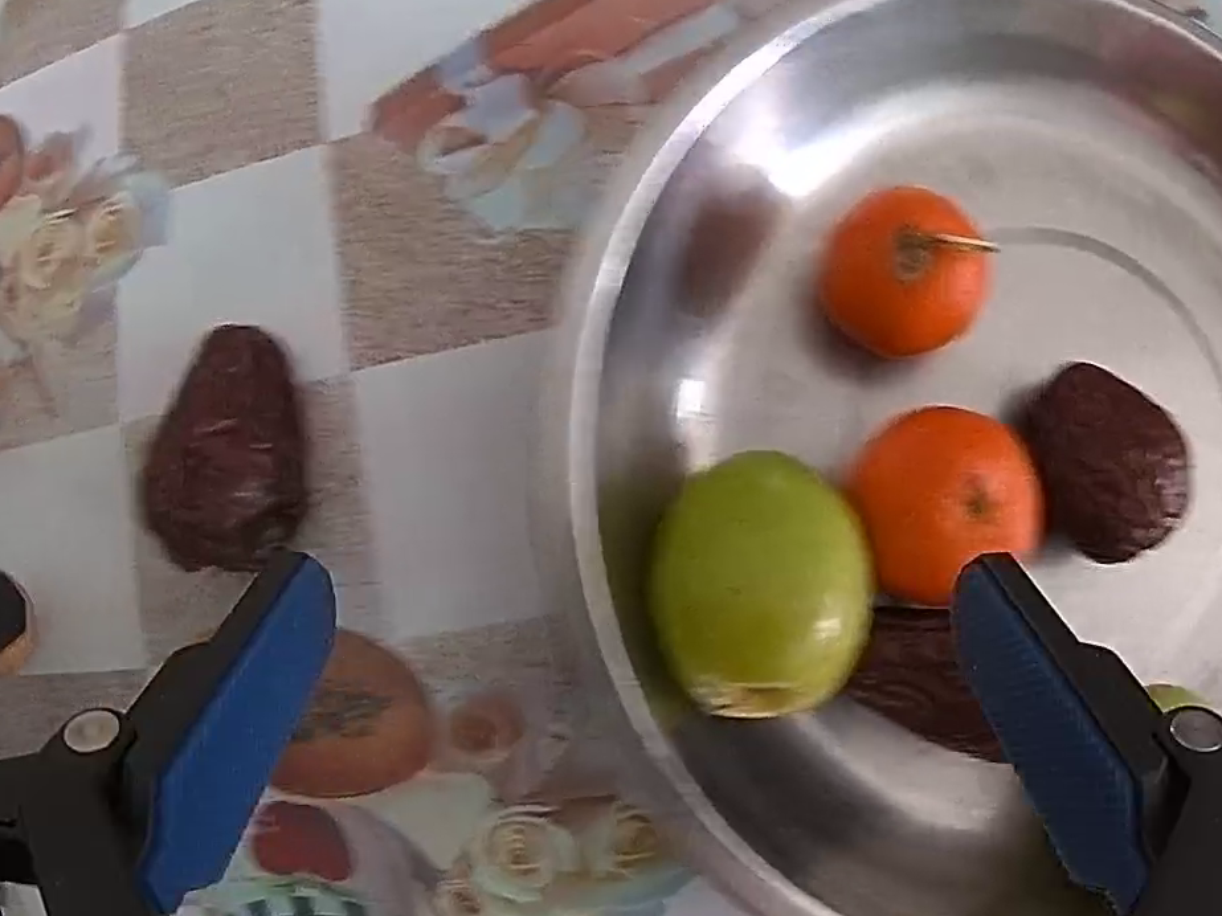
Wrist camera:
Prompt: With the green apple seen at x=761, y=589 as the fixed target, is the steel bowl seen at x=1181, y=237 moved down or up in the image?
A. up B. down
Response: B

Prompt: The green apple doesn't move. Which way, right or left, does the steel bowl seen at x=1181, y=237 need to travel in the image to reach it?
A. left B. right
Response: A

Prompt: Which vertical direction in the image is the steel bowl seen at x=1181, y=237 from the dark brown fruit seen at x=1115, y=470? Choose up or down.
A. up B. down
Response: A

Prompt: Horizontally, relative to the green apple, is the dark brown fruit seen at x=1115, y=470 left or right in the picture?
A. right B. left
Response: A

